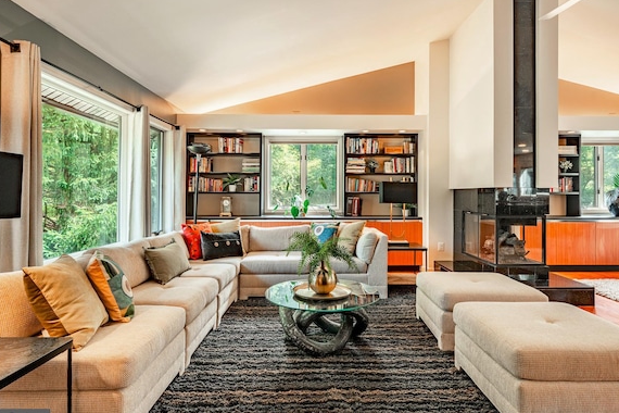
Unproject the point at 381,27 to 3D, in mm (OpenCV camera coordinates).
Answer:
(887, -2188, 4611)

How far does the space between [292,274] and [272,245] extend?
0.77m

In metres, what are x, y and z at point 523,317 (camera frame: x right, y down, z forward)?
(1.21, 0.63, 2.12)

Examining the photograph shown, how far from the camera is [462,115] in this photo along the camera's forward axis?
524 centimetres

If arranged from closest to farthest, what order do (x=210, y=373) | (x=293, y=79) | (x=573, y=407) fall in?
1. (x=573, y=407)
2. (x=210, y=373)
3. (x=293, y=79)

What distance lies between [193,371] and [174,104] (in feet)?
14.0

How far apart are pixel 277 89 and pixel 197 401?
4916mm

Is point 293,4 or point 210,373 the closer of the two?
point 210,373

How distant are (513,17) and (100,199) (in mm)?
4944

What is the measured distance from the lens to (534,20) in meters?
4.28

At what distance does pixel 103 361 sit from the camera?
1.71 m

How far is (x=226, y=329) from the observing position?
3251 millimetres

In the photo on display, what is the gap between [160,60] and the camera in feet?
13.0

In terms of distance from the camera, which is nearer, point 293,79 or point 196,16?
point 196,16

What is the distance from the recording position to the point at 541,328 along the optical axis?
1949 millimetres

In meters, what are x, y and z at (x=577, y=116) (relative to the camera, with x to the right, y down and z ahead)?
(4.18, -1.40, 5.78)

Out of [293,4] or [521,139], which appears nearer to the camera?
[293,4]

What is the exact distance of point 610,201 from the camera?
6.06m

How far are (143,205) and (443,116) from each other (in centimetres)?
439

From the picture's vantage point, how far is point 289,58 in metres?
4.83

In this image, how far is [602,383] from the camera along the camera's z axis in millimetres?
1694

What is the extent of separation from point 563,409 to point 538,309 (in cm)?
73

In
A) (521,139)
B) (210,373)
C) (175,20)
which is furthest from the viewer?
(521,139)
